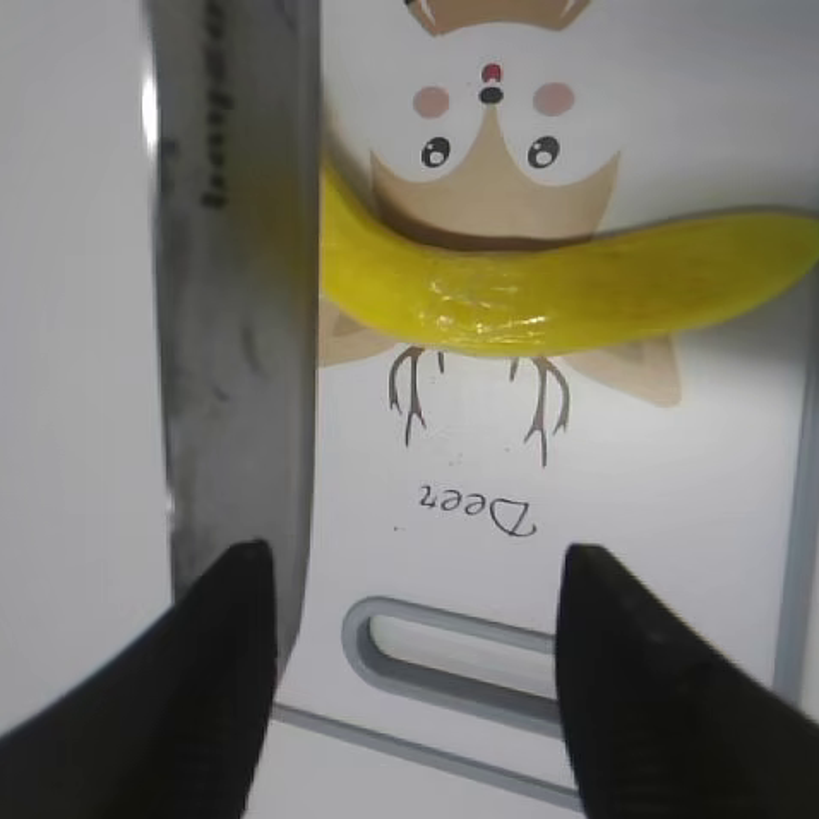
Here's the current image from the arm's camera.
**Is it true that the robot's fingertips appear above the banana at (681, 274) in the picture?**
No.

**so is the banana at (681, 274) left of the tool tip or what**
No.

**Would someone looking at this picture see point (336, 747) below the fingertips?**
Yes.

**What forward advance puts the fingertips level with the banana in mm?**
About 136 mm.

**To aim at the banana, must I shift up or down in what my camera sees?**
Up.

